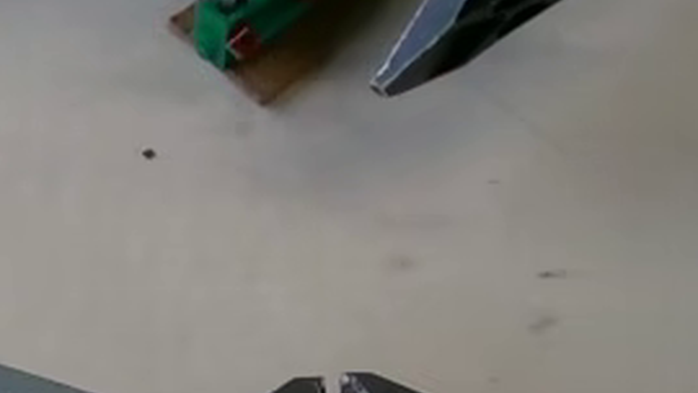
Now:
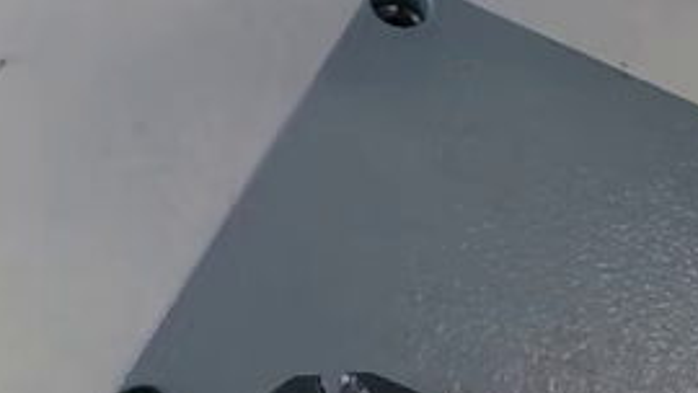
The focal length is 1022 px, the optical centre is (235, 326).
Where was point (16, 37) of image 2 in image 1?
out of view
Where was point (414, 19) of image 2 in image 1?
out of view
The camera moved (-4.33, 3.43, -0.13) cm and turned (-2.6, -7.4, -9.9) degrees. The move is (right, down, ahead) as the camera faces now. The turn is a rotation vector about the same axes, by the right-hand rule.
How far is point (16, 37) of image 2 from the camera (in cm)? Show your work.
Same point in image 1: out of view, so can't triangulate
Depth ~ 18.9 cm
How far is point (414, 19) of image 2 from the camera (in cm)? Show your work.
Same point in image 1: out of view, so can't triangulate
Depth ~ 12.4 cm
